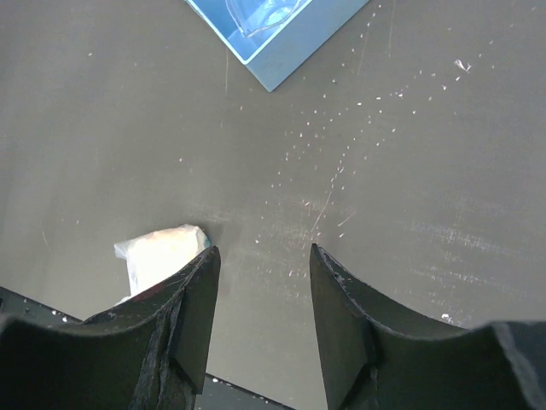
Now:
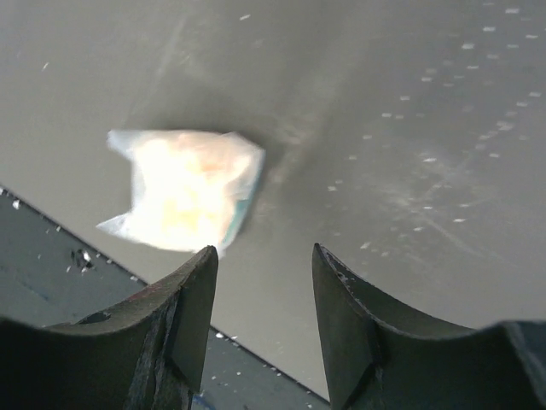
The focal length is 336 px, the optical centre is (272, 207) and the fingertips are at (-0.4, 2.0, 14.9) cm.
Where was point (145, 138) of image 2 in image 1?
[134, 241]
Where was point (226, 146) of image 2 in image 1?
[181, 231]
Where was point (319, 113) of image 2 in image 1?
[234, 198]
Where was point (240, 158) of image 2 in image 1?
[190, 235]
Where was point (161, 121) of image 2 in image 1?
[144, 231]
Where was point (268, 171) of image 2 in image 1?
[215, 242]
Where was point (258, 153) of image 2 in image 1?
[201, 230]
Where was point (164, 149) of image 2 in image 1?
[145, 243]
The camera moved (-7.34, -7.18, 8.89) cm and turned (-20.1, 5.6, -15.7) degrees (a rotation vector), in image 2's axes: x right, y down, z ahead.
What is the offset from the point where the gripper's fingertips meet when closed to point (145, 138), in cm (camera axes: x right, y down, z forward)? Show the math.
Match in image 1: (134, 241)
Lens distortion: small
Without the rotation = (134, 241) rotated by (20.1, -5.6, 15.7) degrees = (99, 73)
Parallax in y = 73 - 138 = -65 px
Pixels from centre = 73 - 207 = -134 px
Depth = (focal length * move down - pixels from centre * move ahead) / parallax = (336 * (-7.18) - (-134) * 8.89) / (-65) = (-2412.48 - (-1191.26)) / (-65) = -1221.22 / (-65) = 18.8 cm
Right of the camera = (x - centre x) * depth / focal length = (145 - 272) * 18.8 / 336 = -7.1 cm
Down from the camera = (y - centre y) * depth / focal length = (138 - 207) * 18.8 / 336 = -3.9 cm
From the fingertips = (right, down, depth) - fingertips = (-7.1, -3.9, 18.8) - (-0.4, 2.0, 14.9) = (-6.7, -5.9, 3.9) cm
Between the fingers? no
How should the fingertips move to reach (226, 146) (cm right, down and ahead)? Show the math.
Match in image 1: (181, 231)
Lens distortion: small
Without the rotation = (181, 231) rotated by (20.1, -5.6, 15.7) degrees = (153, 77)
Parallax in x = 153 - 226 = -73 px
Pixels from centre = 153 - 272 = -119 px
Depth = (focal length * move right - pixels from centre * move ahead) / parallax = (336 * (-7.34) - (-119) * 8.89) / (-73) = (-2466.24 - (-1057.91)) / (-73) = -1408.33 / (-73) = 19.3 cm
Right of the camera = (x - centre x) * depth / focal length = (226 - 272) * 19.3 / 336 = -2.6 cm
Down from the camera = (y - centre y) * depth / focal length = (146 - 207) * 19.3 / 336 = -3.5 cm
From the fingertips = (right, down, depth) - fingertips = (-2.6, -3.5, 19.3) - (-0.4, 2.0, 14.9) = (-2.2, -5.5, 4.4) cm
Between the fingers? no
